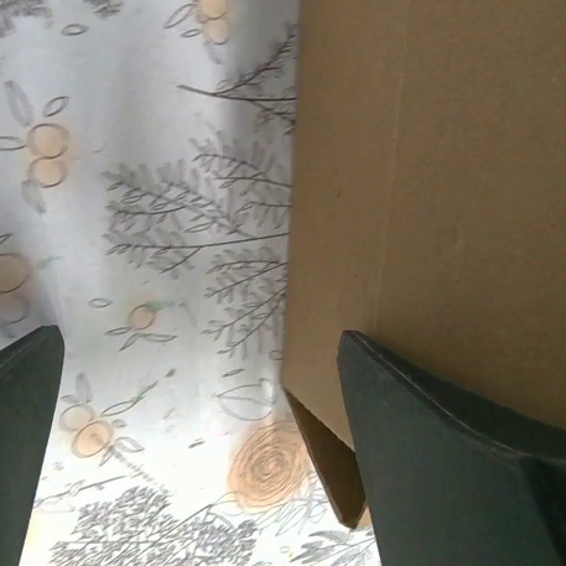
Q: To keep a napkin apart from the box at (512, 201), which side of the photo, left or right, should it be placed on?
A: left
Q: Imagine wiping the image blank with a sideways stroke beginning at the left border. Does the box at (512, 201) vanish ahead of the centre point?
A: no
